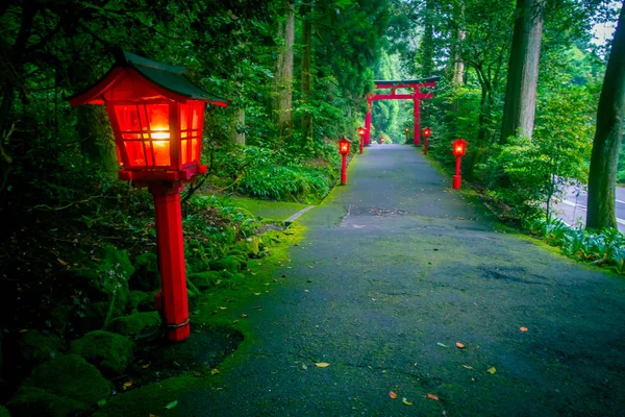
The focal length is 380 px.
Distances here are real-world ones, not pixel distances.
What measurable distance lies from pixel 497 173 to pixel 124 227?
10.5 meters

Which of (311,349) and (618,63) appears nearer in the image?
(311,349)

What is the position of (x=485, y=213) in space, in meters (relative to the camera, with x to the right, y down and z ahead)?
(4.91, 0.13, 10.79)

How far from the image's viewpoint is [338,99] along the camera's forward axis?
2005 cm

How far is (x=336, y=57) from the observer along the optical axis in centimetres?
1670

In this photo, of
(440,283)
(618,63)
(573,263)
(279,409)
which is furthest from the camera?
(618,63)

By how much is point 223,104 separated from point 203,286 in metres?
2.25

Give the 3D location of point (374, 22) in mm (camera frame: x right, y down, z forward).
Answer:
(2440, -7319, 15016)

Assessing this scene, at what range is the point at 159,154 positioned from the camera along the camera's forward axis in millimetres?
2859

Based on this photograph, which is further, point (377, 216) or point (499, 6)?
point (499, 6)

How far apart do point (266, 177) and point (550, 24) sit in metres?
12.6

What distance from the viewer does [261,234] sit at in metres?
7.06

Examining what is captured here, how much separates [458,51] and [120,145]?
15480 millimetres

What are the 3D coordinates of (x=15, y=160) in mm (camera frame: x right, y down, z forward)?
(-2692, -438, 3453)

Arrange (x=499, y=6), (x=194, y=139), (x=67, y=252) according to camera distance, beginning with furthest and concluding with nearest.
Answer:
(x=499, y=6)
(x=67, y=252)
(x=194, y=139)

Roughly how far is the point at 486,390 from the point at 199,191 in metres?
7.93

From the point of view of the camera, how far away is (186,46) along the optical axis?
460cm

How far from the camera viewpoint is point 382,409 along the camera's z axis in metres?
2.49

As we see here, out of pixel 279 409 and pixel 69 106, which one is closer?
pixel 279 409

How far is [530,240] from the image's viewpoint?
25.0ft

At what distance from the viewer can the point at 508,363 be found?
9.94ft

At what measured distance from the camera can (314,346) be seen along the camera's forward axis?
10.8 ft

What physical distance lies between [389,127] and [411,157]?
3211cm
